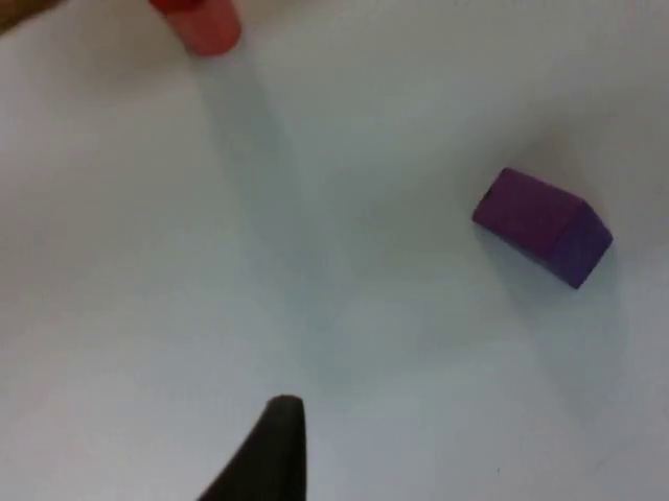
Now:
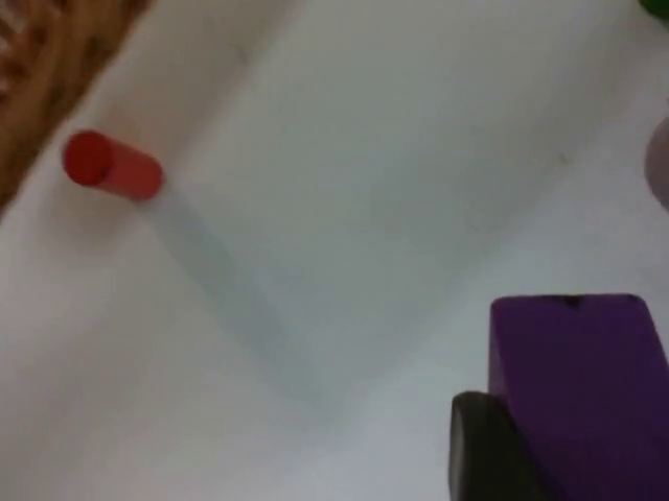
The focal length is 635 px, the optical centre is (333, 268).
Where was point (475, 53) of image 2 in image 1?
out of view
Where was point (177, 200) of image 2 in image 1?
[246, 72]
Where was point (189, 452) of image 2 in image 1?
[151, 394]
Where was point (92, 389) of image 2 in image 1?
[46, 274]
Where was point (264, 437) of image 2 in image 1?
[254, 407]
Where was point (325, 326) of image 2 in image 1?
[378, 299]
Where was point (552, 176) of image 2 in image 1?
out of view
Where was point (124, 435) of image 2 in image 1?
[71, 346]
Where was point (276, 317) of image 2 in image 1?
[321, 267]
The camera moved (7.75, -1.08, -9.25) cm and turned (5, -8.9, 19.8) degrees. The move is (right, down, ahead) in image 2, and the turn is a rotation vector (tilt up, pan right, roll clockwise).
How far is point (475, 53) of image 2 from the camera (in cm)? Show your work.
In image 1: out of view, so can't triangulate
Depth by eye ≈ 36.1 cm
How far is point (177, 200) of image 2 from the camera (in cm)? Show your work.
In image 1: (246, 72)
Lens distortion: small
Corrected for the turn = (246, 72) rotated by (-5, 8.9, -19.8) degrees = (295, 156)
Parallax in x = 295 − 177 = 118 px
Pixels from centre = 295 − 333 = -38 px
Depth = (focal length × move right − pixels from centre × move ahead) ÷ parallax = (635 × 7.75 − (-38) × (-9.25)) ÷ 118 = (4921.25 − 351.5) ÷ 118 = 4569.75 ÷ 118 = 38.7 cm
